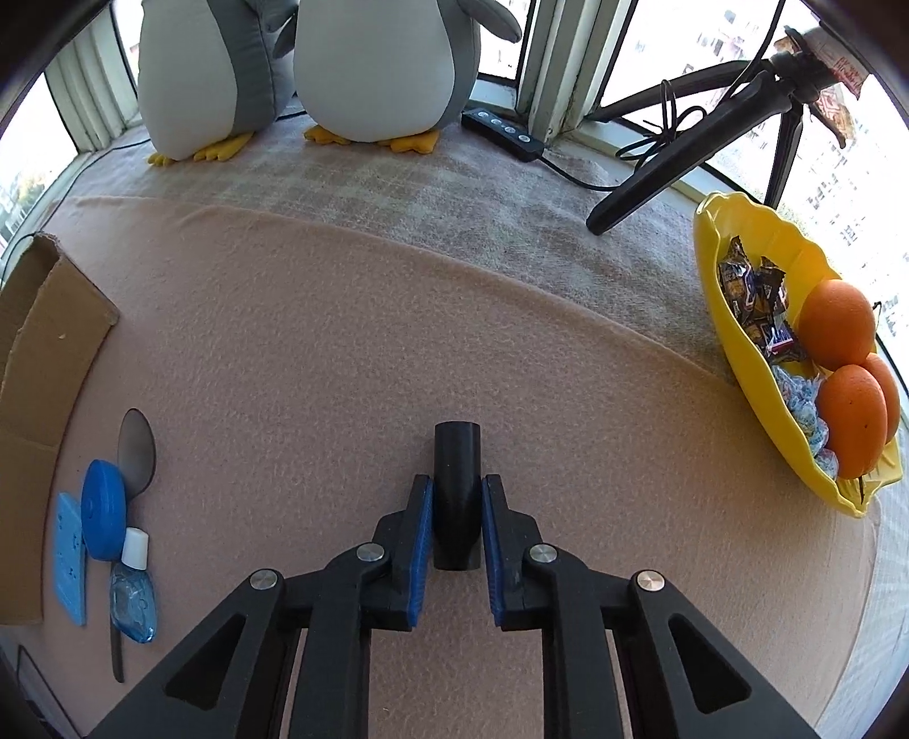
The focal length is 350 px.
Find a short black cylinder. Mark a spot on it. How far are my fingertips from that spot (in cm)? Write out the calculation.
Where the fingertips would meet: pixel (458, 490), depth ~ 12.9 cm
Short black cylinder: pixel (457, 455), depth ~ 11.8 cm
Ahead = object depth - fingertip depth = 11.8 - 12.9 = -1.1 cm
Right of the fingertips ~ -0.1 cm
Down from the fingertips ~ -1.5 cm
Straight-line distance = sqrt(ahead**2 + right**2 + down**2) = sqrt((-1.1)**2 + (-0.1)**2 + (-1.5)**2) = 1.9 cm
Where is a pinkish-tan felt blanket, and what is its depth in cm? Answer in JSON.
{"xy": [353, 352], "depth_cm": 14.2}
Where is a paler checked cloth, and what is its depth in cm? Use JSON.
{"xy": [432, 187], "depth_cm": 18.3}
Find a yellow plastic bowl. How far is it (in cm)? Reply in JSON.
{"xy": [738, 295], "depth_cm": 13.5}
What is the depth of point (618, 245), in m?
0.179
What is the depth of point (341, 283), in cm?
15.4
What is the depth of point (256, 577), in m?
0.063
